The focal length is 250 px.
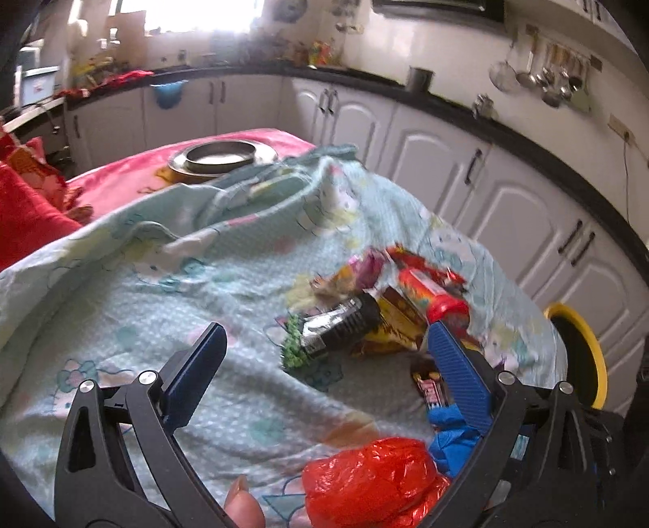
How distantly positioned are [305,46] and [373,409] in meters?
2.164

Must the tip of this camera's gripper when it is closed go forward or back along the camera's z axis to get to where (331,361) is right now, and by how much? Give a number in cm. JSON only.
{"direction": "forward", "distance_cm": 4.7}

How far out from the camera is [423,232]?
337 mm

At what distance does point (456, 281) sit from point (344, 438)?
0.196 metres

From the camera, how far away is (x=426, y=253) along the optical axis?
0.305 metres

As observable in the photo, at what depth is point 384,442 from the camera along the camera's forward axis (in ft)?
0.369

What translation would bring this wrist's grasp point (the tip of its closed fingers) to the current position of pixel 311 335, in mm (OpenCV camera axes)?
(-8, 17, 32)

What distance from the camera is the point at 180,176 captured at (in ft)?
1.114

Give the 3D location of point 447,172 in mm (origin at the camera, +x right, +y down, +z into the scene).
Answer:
(426, -297, 752)

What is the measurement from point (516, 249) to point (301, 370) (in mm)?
797

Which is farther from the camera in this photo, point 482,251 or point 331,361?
point 482,251

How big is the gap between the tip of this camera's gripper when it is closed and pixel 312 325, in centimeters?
4.0

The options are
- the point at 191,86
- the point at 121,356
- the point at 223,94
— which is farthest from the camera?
the point at 223,94

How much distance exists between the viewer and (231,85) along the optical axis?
3.481 feet

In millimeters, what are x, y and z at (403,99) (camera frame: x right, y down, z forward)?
(293, -585, 751)

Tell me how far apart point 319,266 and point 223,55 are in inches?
72.29

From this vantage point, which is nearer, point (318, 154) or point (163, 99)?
point (318, 154)

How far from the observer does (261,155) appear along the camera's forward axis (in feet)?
1.347

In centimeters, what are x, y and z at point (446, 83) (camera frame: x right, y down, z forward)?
(68.4, -97.3, 101.6)

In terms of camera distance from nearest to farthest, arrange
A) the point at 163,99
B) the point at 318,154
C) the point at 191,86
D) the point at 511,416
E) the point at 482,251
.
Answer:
the point at 511,416 < the point at 482,251 < the point at 318,154 < the point at 163,99 < the point at 191,86

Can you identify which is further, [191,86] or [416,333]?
[191,86]

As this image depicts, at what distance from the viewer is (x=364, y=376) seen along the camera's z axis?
0.173 m

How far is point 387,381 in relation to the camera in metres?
0.172

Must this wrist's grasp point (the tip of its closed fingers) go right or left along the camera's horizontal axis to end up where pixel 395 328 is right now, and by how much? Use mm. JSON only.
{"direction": "right", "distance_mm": 55}

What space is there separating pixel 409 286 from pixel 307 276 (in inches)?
3.77

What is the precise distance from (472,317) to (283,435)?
0.732ft

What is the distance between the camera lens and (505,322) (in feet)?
0.789
